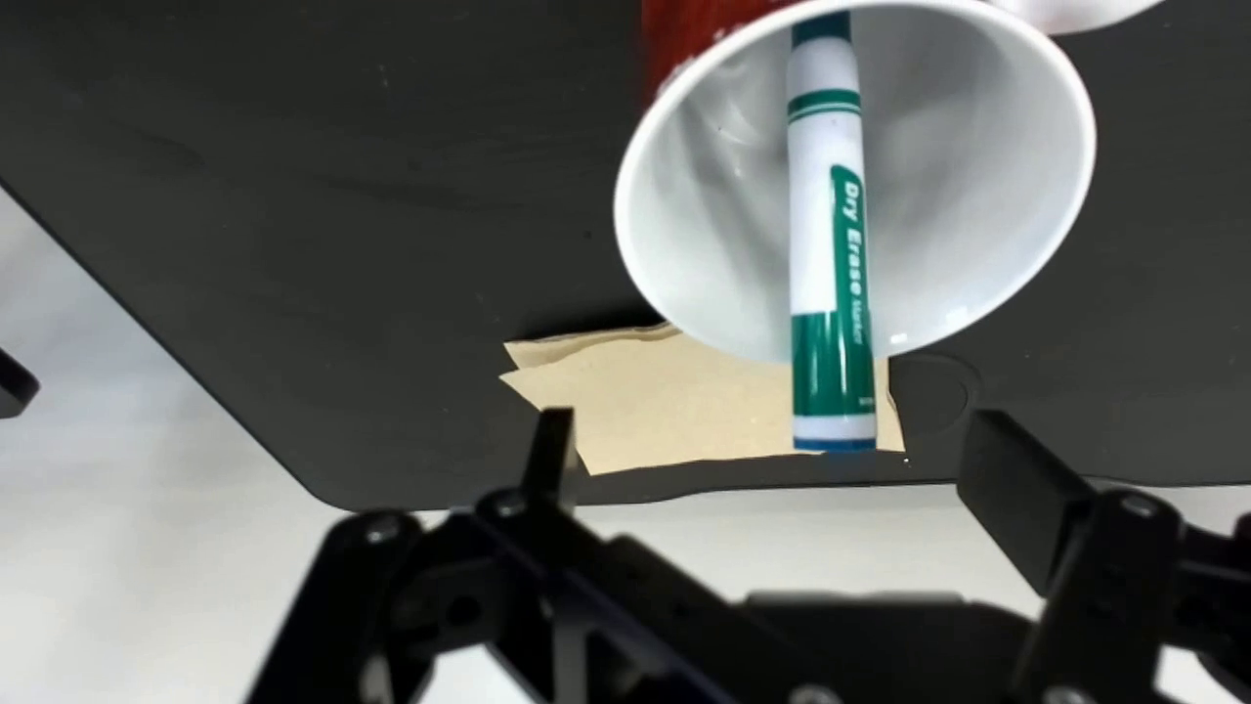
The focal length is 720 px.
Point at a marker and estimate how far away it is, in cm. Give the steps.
Location: (832, 340)
Endpoints: (790, 233), (865, 231)
Apparent size = √((865 − 790)² + (233 − 231)²) = 75 px
True size ≈ 1.5 cm
Distance from the camera = focal length × true size / apparent size = 720 × 1.5 / 75 = 14.4 cm
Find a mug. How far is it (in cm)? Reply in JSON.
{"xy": [944, 241], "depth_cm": 16.8}
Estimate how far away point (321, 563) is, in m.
0.099
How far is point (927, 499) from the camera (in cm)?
49.8
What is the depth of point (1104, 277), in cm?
26.8
